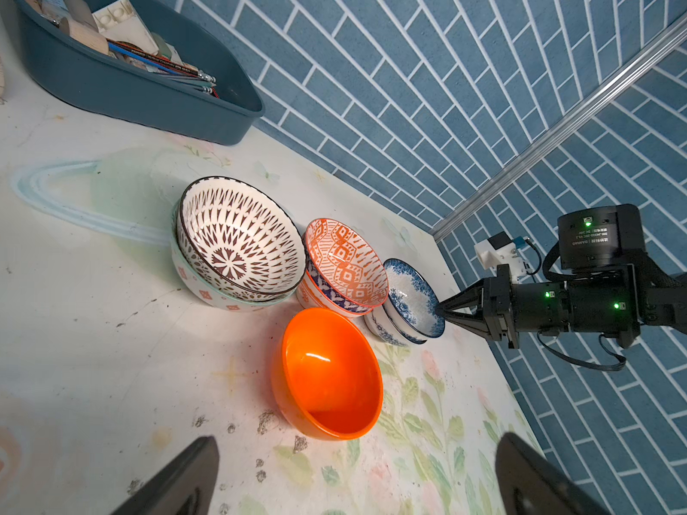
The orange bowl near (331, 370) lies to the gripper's left.
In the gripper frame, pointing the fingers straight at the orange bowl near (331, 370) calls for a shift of 2.5 centimeters left and 12.8 centimeters down.
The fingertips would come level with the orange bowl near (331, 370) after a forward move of 16.2 centimeters.
